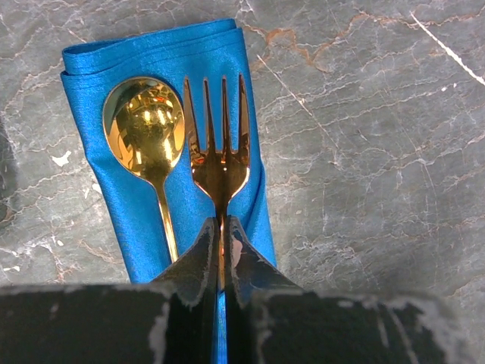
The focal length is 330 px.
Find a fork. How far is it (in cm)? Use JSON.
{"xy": [220, 167], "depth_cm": 14.2}
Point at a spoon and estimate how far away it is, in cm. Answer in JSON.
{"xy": [144, 123], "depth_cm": 15.7}
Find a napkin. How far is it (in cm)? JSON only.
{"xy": [198, 51], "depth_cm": 15.8}
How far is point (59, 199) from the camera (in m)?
0.187
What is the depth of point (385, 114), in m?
0.196
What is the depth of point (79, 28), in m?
0.163
